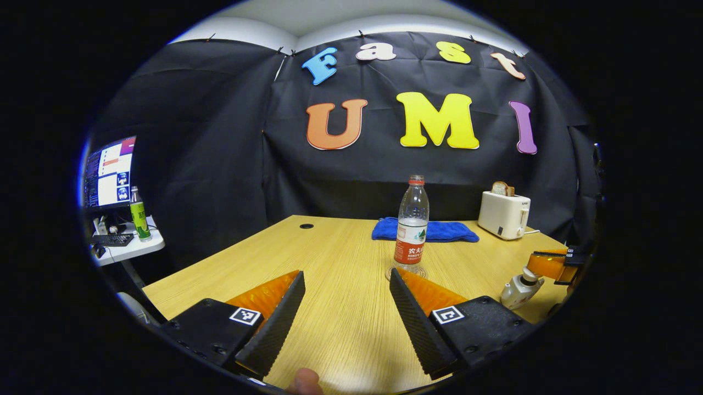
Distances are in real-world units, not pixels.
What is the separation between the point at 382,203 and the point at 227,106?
871 mm

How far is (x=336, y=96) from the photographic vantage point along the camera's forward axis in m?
0.681

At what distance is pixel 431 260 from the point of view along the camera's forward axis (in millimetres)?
336

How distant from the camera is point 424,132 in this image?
584 millimetres

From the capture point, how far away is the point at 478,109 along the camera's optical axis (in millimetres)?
499

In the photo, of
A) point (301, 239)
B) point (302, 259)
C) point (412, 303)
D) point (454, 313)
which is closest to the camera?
point (454, 313)

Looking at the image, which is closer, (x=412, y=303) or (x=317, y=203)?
(x=412, y=303)

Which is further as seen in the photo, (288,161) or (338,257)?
(288,161)

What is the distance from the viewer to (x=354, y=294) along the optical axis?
0.242 meters

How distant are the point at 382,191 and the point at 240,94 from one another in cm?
87.4

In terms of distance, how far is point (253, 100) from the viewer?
2.138 feet

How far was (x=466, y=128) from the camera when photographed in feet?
1.744

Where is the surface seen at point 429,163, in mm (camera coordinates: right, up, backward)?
(292, 160, -593)

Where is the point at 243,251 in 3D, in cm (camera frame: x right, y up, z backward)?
(-27.1, -14.4, -36.7)

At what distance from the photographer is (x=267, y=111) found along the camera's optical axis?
29.09 inches

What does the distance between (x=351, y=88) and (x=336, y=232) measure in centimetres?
72.4

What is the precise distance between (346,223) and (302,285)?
520 mm
